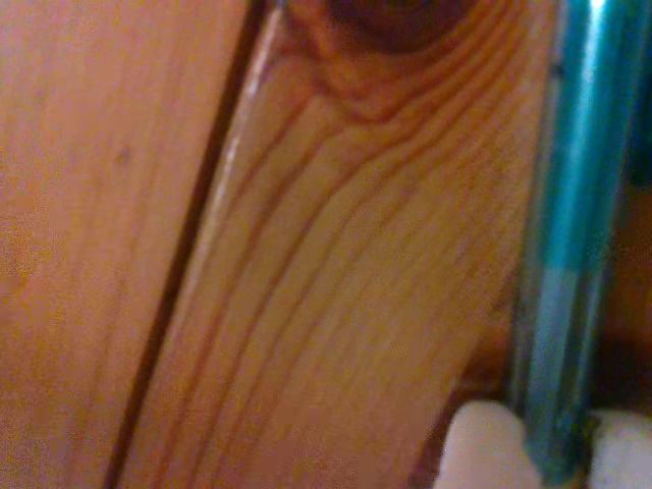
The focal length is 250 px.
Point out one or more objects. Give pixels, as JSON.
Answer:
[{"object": "teal-green pen", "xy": [575, 223]}]

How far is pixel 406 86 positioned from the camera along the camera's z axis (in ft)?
0.181
